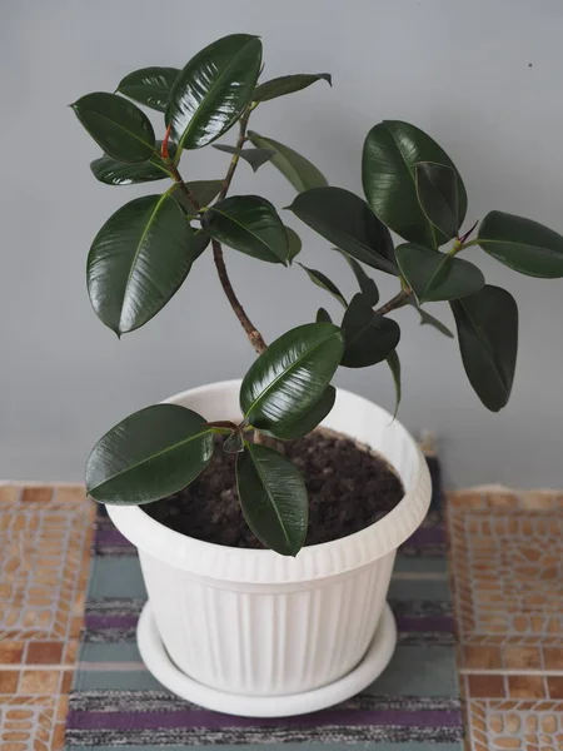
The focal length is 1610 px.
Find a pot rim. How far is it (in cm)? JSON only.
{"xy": [269, 560], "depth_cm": 136.4}
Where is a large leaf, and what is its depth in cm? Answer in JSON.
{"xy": [138, 262], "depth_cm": 121.2}
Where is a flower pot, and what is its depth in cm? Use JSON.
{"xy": [270, 588], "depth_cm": 138.7}
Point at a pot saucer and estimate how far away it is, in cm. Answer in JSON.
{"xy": [264, 702], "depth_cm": 149.3}
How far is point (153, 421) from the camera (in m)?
1.319
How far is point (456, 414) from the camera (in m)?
1.772
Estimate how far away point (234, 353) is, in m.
1.731
